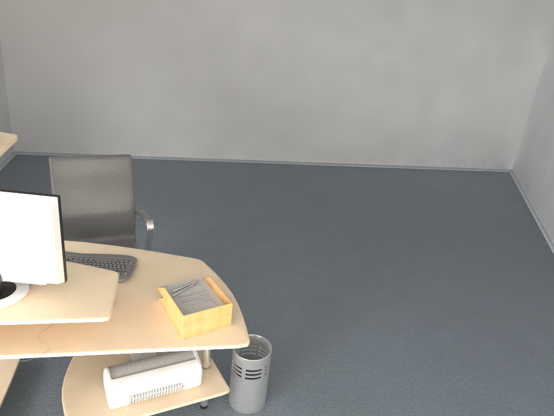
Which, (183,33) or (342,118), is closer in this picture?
(183,33)

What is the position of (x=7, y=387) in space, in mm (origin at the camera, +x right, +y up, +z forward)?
(-1361, -904, 2427)

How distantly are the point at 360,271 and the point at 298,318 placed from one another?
3.04ft

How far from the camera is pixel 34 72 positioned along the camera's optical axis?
5.58 metres

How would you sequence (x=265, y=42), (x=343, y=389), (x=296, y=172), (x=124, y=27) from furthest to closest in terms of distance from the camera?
(x=296, y=172), (x=265, y=42), (x=124, y=27), (x=343, y=389)

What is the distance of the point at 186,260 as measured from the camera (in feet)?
8.47

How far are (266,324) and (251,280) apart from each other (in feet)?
1.86

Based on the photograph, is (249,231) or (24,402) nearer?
(24,402)

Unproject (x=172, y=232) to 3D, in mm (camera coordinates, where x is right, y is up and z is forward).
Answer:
(-961, -227, 4426)

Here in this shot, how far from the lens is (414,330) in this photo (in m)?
3.43

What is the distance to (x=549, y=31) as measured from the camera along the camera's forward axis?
21.5 ft

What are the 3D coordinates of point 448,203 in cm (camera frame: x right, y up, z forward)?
(208, 5, 583)

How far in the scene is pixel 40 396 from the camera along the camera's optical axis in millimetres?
2564

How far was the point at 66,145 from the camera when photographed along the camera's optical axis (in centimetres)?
599

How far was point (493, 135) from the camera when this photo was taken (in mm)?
7063

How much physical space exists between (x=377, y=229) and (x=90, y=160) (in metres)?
2.98

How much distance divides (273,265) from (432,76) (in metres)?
3.96

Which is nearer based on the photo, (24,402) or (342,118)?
(24,402)

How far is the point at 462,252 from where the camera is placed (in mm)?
4658

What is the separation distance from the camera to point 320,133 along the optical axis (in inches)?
258

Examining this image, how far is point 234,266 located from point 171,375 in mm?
1772

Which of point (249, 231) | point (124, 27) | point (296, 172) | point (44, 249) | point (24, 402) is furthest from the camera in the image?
point (296, 172)

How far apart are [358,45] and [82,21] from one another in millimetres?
3333
